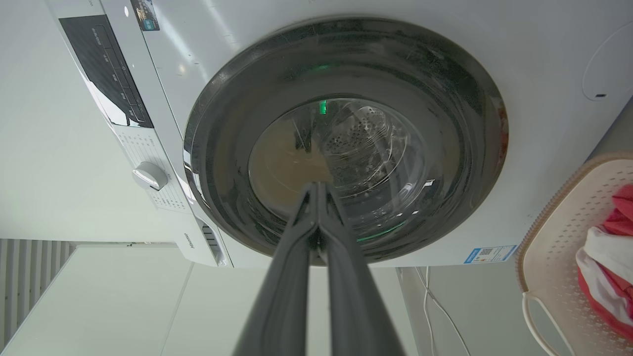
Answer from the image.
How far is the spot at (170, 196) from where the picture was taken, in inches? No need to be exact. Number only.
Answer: 19
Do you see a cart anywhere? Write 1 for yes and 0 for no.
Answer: 0
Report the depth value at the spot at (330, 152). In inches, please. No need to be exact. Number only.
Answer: 17
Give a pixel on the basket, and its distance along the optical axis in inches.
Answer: (553, 233), 15 in
